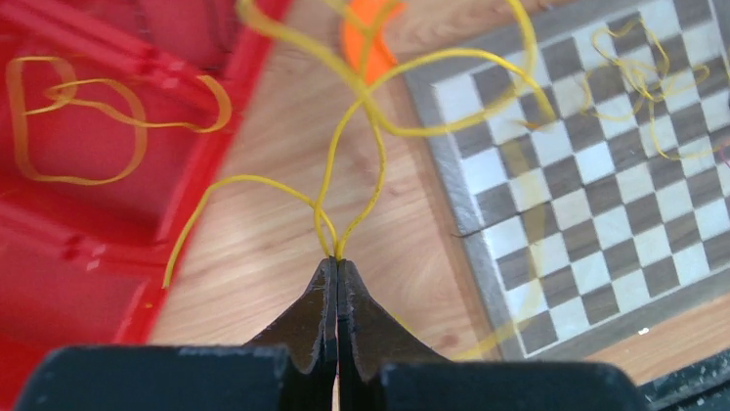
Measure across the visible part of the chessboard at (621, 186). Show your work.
True size: about 28.4 cm
Edges: (556, 9), (669, 316)
Apparent size = sqrt((669 - 556)^2 + (316 - 9)^2) = 327 px
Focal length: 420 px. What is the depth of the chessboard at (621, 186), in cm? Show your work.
Depth = focal length * true size / apparent size = 420 * 28.4 / 327 = 36.5 cm
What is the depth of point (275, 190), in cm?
34.4
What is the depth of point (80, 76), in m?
0.315
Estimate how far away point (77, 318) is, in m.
0.333
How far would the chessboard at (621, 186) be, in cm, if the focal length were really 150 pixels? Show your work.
Depth = focal length * true size / apparent size = 150 * 28.4 / 327 = 13.0 cm
